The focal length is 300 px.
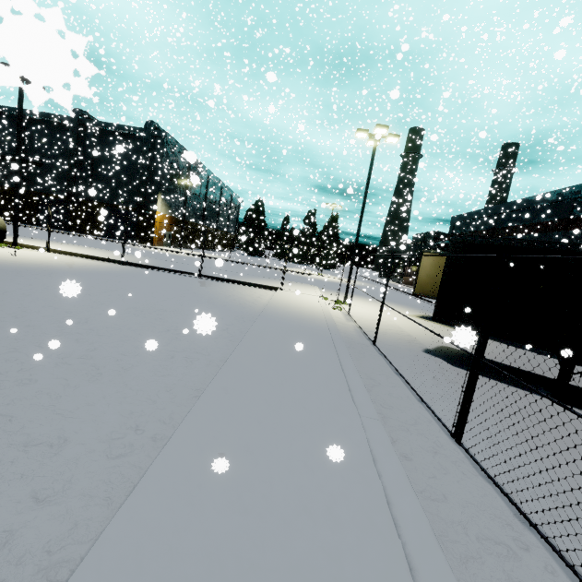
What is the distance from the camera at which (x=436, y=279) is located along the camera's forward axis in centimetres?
1720

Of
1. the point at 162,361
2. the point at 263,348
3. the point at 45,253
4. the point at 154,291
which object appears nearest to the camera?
the point at 162,361

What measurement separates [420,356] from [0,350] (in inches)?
402

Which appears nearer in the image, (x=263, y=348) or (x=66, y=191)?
(x=263, y=348)

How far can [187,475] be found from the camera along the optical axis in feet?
9.81

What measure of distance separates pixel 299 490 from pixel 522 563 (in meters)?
2.21

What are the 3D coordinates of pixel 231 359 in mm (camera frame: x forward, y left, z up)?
(6183, 1256, -1434)

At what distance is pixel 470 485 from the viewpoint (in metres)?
3.77

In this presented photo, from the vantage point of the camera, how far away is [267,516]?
2686mm

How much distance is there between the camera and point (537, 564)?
2.83 meters

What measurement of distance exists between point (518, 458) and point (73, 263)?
19.9 meters

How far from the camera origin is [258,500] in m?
2.83

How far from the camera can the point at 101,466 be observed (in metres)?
3.11

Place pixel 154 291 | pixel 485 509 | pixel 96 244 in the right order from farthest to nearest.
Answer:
pixel 96 244
pixel 154 291
pixel 485 509

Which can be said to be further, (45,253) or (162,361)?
(45,253)

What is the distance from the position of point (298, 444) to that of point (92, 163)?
51543 millimetres

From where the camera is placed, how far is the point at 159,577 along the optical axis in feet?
6.81

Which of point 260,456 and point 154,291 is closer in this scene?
point 260,456

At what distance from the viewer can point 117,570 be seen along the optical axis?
2072 mm

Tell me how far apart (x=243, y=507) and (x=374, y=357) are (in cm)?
641

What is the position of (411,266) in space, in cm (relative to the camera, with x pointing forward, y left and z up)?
(5243, -2146, 440)

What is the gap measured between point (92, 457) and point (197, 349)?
144 inches

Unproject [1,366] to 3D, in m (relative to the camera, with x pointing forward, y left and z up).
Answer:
(4.71, 4.63, -1.21)
